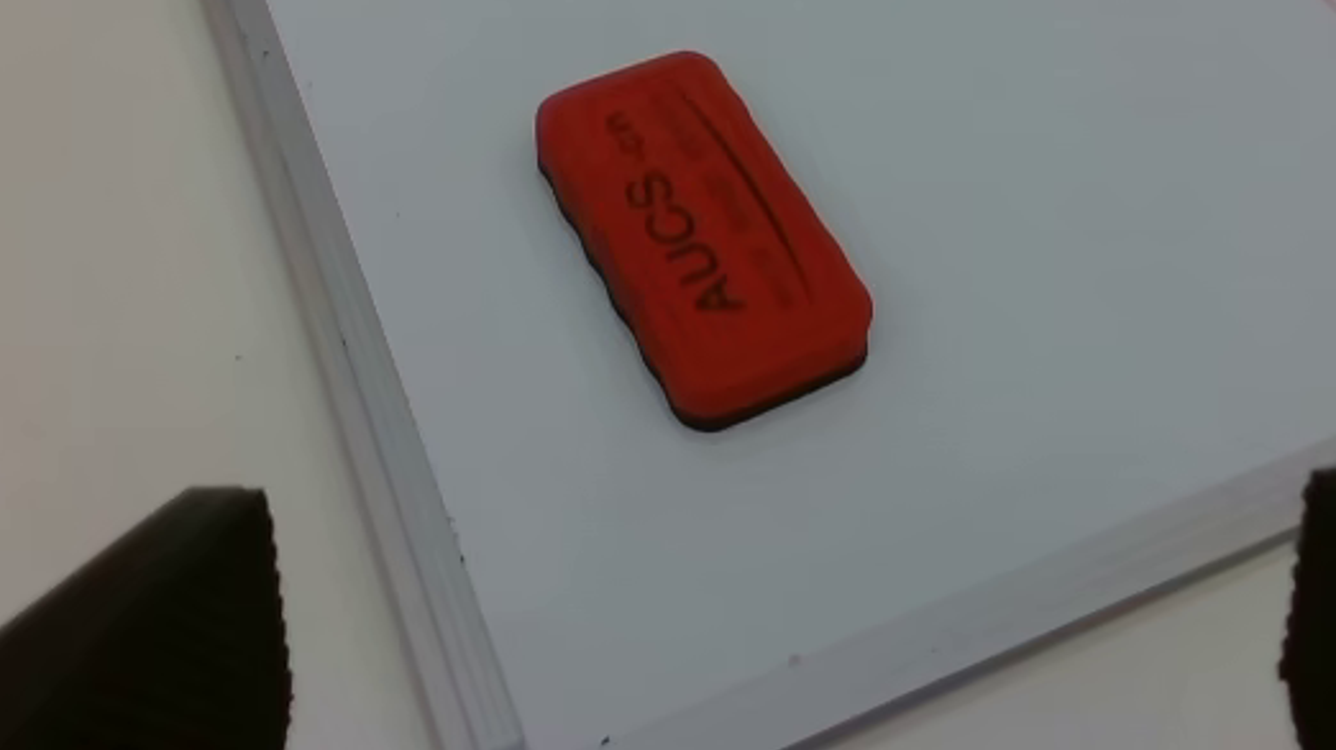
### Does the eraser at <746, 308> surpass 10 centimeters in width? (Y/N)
N.

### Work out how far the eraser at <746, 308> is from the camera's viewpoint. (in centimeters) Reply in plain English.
It's about 40.4 centimeters away.

